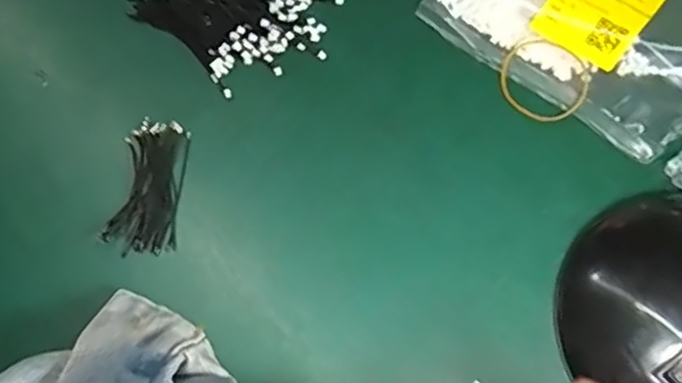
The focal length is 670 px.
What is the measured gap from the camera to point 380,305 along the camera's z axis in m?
0.372

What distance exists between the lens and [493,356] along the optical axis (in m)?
0.357

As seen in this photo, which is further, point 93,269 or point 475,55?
point 475,55

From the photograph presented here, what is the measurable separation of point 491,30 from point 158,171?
21.4 cm

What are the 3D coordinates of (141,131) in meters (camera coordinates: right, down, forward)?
(-0.116, -0.035, 0.374)

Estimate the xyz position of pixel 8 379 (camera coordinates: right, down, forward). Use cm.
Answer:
(-15.0, 8.4, 29.0)

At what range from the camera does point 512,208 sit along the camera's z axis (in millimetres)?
384

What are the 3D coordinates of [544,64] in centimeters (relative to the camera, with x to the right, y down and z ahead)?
(11.8, -7.5, 40.1)

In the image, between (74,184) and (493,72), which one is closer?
(74,184)

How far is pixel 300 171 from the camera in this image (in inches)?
15.05

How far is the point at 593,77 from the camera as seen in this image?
1.313ft

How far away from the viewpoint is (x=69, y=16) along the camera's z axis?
0.402 metres

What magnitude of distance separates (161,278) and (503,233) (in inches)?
7.46

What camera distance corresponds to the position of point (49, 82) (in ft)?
1.269

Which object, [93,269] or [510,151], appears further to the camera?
[510,151]

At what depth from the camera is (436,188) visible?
390 millimetres

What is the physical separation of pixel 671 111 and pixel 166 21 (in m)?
0.292

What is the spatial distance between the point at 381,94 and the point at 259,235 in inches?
4.39

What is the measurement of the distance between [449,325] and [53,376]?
203mm

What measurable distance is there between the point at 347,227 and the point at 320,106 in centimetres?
7.3

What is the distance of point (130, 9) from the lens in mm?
404
